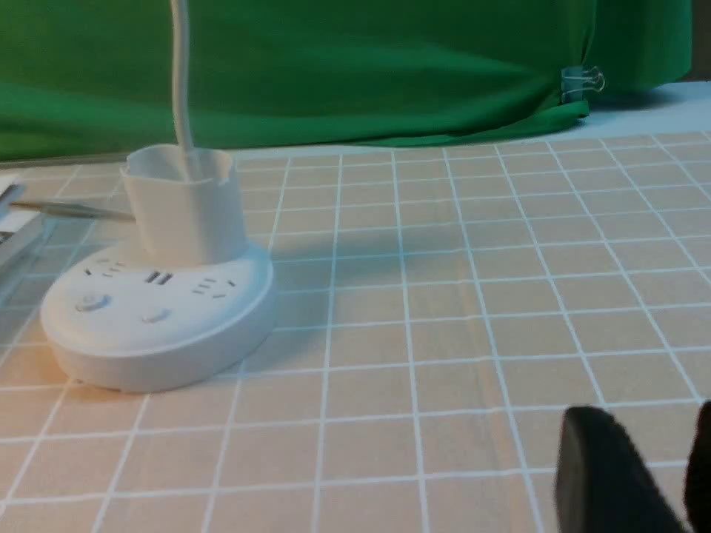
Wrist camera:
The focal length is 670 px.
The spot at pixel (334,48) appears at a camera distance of 23.9 in.
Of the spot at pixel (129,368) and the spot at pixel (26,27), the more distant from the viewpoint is the spot at pixel (26,27).
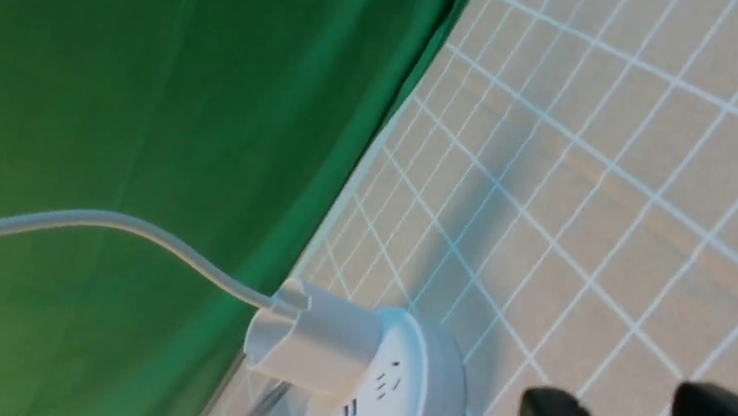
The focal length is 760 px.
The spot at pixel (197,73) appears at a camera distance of 24.3 in.
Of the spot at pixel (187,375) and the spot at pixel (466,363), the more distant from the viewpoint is the spot at pixel (187,375).
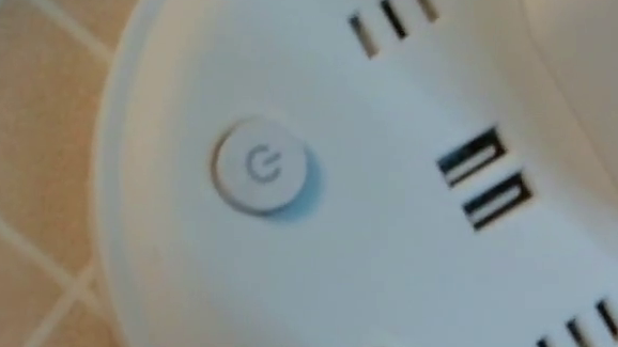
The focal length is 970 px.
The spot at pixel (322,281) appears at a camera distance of 6.3 in.
